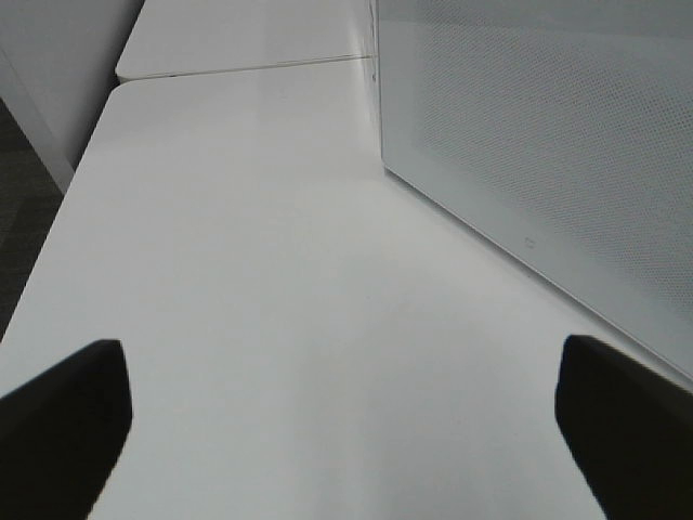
[INFO] the white microwave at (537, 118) approach depth from the fingertips: 0.241m
[INFO] lateral gap from the fingertips to the white microwave: 0.126m right
[INFO] the white microwave vertical misalignment, end effector frame: 0.021m up
